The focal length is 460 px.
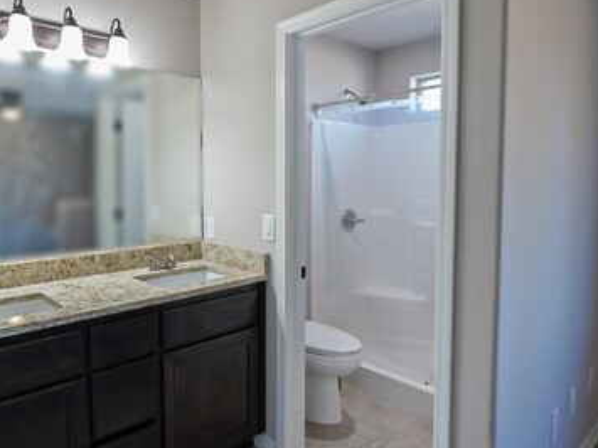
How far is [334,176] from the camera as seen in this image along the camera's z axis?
3340 mm

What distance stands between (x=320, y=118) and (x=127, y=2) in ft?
4.94

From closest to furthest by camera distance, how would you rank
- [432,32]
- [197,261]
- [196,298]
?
[196,298], [197,261], [432,32]

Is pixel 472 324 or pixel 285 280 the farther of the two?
pixel 285 280

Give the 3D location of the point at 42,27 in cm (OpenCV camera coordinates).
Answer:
(-112, -86, 186)

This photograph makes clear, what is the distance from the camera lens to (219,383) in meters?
2.15

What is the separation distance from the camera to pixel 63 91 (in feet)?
6.39

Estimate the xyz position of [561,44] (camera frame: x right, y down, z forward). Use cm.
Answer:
(97, -68, 185)

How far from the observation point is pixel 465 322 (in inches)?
62.7

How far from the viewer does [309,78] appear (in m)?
3.14

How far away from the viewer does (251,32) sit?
2237mm

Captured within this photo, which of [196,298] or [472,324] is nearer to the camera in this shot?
[472,324]

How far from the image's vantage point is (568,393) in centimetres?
221

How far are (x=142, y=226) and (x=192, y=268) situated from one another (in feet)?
1.12

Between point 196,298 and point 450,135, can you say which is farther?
point 196,298

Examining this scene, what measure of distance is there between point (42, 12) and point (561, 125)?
220cm

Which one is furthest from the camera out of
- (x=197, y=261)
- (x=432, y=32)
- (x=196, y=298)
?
(x=432, y=32)

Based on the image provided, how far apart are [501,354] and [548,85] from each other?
0.96m

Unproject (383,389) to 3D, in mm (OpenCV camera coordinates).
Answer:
(502, 1034, 3062)

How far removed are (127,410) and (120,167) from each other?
109cm

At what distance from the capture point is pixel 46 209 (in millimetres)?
1966

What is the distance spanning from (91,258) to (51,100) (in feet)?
2.49

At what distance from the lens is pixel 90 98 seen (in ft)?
6.63
